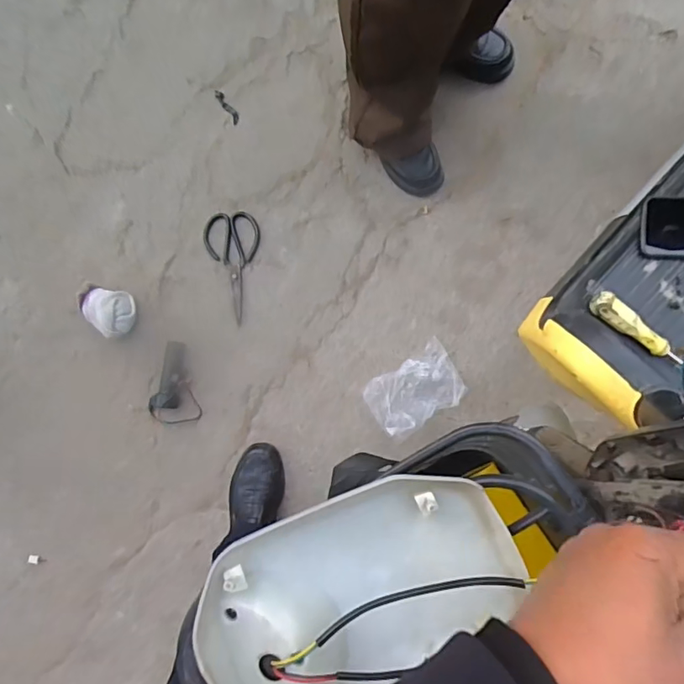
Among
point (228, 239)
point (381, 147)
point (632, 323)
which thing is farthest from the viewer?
point (228, 239)

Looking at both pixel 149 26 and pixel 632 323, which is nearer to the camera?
pixel 632 323

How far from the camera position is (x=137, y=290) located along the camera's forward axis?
1.057 meters

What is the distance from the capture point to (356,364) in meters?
1.016

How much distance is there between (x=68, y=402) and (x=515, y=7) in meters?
1.193

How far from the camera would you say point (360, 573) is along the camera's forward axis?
40.5cm

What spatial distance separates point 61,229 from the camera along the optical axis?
40.91 inches

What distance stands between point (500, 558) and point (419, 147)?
757mm

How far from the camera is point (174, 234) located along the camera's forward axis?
1.052 metres

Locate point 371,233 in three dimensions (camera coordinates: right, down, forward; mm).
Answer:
(59, -215, 1021)

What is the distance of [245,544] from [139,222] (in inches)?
34.01

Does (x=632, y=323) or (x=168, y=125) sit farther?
(x=168, y=125)

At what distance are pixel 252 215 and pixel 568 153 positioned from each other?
619 mm

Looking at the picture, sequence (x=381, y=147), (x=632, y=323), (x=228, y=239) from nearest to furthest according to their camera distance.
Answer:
1. (x=632, y=323)
2. (x=381, y=147)
3. (x=228, y=239)

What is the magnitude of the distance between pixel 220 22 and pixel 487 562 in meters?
1.100

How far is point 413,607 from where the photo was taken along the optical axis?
0.395m

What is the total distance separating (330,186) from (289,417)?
467 millimetres

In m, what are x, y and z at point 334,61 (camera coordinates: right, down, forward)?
(-0.016, -0.567, 1.047)

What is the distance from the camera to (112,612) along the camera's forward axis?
1045mm

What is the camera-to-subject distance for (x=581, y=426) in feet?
3.092

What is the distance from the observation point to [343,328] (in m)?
1.021

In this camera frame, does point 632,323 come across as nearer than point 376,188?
Yes

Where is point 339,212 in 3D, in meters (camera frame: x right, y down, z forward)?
(-0.006, -0.258, 1.028)
